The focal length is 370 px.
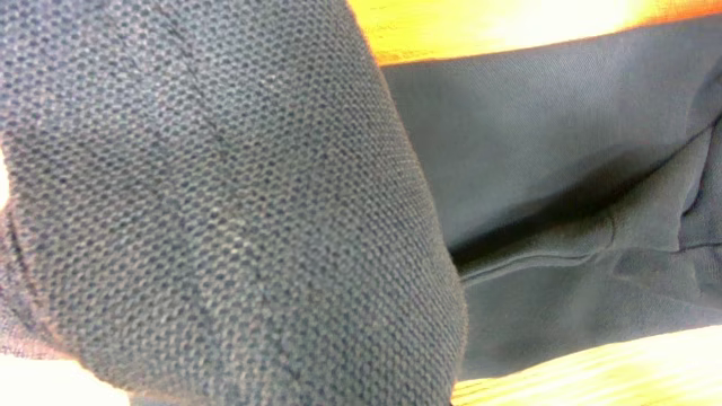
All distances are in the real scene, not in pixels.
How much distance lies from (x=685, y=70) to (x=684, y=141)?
1.69 inches

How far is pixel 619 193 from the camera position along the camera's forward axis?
224 millimetres

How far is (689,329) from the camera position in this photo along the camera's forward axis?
253mm

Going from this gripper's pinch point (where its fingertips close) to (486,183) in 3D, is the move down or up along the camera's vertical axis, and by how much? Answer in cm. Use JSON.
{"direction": "up", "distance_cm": 4.5}

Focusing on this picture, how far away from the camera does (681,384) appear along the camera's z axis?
259mm

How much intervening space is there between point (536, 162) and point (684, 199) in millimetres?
111

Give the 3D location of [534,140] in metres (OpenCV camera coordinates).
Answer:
(0.098, -0.036, 0.208)

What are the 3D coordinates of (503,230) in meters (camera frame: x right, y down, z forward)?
(0.083, 0.016, 0.213)

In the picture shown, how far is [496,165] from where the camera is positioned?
20.6 cm

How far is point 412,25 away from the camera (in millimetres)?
185

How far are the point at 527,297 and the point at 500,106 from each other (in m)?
0.116

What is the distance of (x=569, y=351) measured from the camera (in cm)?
23.7

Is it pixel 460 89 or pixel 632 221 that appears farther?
pixel 632 221

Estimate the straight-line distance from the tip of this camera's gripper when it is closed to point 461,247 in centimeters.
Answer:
12.9

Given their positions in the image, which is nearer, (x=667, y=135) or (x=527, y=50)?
(x=527, y=50)

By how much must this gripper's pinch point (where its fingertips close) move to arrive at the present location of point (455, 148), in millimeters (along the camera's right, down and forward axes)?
(52, -64, 104)

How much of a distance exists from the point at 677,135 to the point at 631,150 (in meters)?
0.034

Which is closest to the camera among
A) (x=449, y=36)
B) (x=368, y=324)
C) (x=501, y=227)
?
(x=368, y=324)

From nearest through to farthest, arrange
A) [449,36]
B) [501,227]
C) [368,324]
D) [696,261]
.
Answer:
[368,324] → [449,36] → [501,227] → [696,261]

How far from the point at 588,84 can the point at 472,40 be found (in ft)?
0.250

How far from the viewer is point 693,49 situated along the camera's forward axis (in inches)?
8.57

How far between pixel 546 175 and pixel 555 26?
3.22 inches

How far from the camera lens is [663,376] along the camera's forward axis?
0.255 meters

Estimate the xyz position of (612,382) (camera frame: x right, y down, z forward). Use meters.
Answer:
(0.172, 0.123, 0.248)

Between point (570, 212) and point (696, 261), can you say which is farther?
point (696, 261)

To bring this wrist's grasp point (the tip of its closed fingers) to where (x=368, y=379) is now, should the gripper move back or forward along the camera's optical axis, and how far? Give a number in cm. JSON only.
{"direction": "back", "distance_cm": 3.5}

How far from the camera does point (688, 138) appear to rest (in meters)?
0.227
